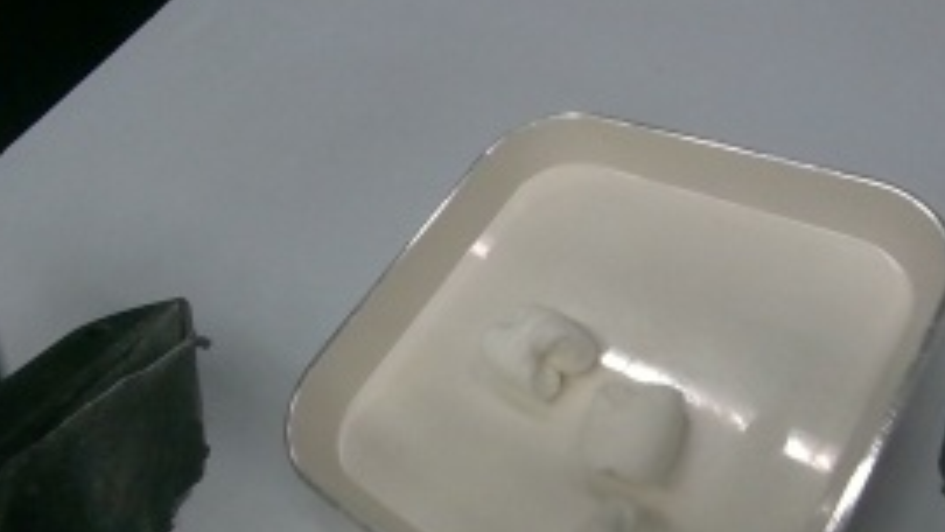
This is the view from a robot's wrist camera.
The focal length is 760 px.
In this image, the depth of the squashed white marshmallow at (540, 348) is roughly 221 mm.
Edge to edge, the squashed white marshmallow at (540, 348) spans 27 mm.
